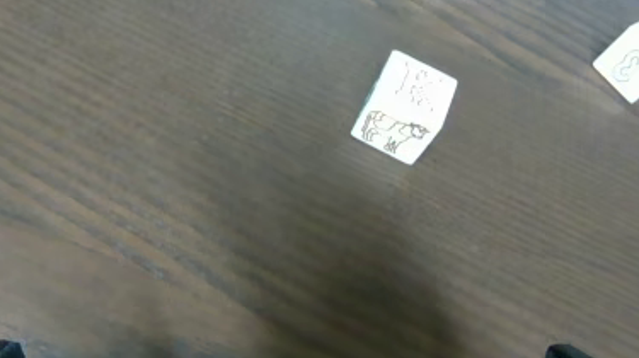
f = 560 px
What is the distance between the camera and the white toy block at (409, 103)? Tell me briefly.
22.0 centimetres or so.
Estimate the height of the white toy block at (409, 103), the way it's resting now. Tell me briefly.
It's 3.0 centimetres tall.
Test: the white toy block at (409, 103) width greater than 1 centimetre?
yes
